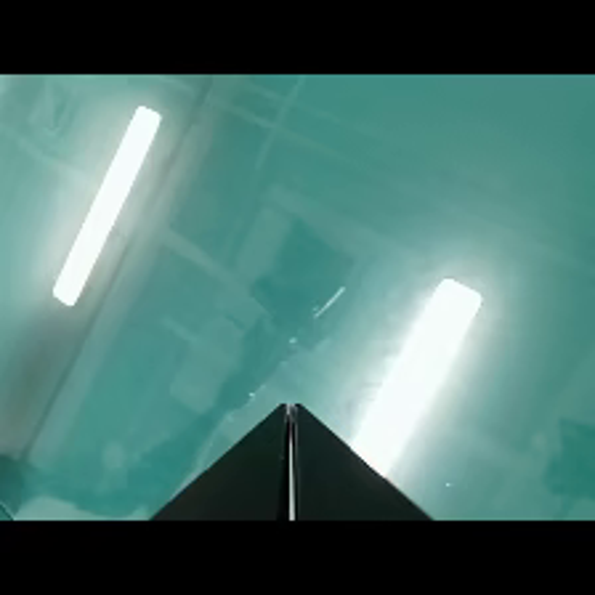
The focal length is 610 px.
Find the real distance, not the image one, between point [221, 487] and point [285, 471]. Reply in plain English.
The distance is about 0.018m.
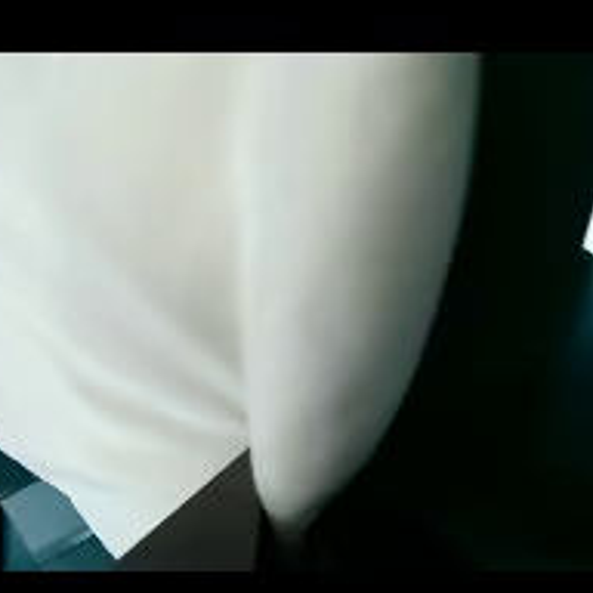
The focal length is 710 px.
Find the real distance, not the image one, between point [171, 526] and point [205, 538]. Reply in plain English.
The distance is about 0.007m.
